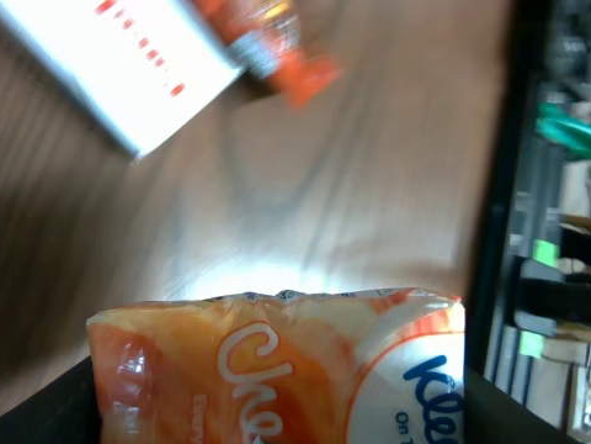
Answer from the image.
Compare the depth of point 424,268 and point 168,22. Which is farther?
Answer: point 424,268
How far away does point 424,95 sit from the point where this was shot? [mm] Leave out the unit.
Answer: 247
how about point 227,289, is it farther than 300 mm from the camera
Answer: No.
